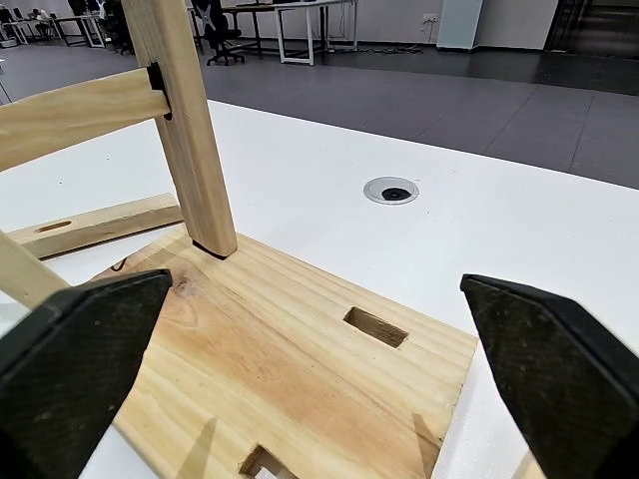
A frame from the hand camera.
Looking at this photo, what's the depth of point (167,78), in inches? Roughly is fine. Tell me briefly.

The z-distance from the camera to point (167,78) is 7 in.

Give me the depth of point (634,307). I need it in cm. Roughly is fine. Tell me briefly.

Point (634,307) appears at a camera distance of 20 cm.

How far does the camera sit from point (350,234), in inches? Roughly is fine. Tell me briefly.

The estimated depth of point (350,234) from the camera is 11 in.

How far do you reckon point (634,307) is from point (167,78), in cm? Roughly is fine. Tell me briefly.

The distance separating point (634,307) and point (167,78) is roughly 33 cm.

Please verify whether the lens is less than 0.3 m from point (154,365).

yes

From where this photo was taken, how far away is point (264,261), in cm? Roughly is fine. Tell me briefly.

The camera sees point (264,261) at a depth of 22 cm.

